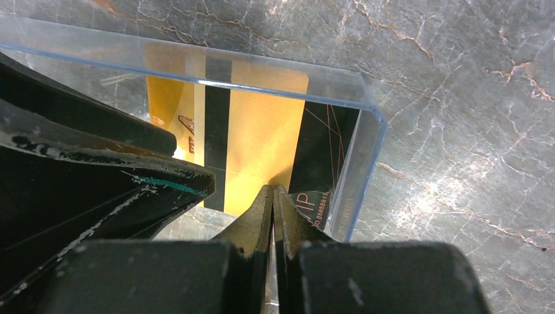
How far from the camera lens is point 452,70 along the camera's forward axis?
0.125 metres

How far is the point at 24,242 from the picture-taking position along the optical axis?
0.079m

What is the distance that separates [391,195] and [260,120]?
0.084 m

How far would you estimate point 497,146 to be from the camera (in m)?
0.135

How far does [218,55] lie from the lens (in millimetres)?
141

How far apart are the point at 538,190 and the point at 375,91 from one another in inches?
3.76

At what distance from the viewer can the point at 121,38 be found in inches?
5.86

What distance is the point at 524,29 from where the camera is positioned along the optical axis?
11.3 cm

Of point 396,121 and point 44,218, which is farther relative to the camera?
point 396,121

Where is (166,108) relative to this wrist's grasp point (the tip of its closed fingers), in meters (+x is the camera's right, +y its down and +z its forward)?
(-0.058, -0.044, 0.004)

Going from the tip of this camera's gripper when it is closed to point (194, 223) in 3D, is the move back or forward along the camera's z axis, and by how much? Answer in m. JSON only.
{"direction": "forward", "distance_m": 0.051}

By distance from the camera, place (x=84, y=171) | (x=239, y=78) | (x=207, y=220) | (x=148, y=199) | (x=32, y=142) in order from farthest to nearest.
(x=207, y=220), (x=239, y=78), (x=148, y=199), (x=84, y=171), (x=32, y=142)

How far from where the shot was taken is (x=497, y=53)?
0.388ft

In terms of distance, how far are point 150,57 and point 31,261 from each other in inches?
3.86

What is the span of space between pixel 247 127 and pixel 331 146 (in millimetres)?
43

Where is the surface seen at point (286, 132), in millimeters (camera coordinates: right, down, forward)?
(5, -13, 140)

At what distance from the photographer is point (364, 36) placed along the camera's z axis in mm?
126

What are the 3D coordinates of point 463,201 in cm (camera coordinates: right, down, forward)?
(10.0, 2.3, 15.0)

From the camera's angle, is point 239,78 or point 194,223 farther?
point 194,223

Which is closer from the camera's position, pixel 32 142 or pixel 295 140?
pixel 32 142

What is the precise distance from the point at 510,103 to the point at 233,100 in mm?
127

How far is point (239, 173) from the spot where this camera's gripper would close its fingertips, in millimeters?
22

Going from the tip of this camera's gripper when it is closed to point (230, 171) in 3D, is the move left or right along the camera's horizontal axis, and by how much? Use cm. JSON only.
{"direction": "left", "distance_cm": 2.4}

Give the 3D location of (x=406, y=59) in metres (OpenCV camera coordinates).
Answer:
(0.059, -0.044, 0.127)

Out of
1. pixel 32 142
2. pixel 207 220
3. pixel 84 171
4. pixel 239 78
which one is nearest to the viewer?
pixel 32 142

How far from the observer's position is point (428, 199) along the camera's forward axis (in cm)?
15.4

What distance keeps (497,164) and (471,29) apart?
0.067m
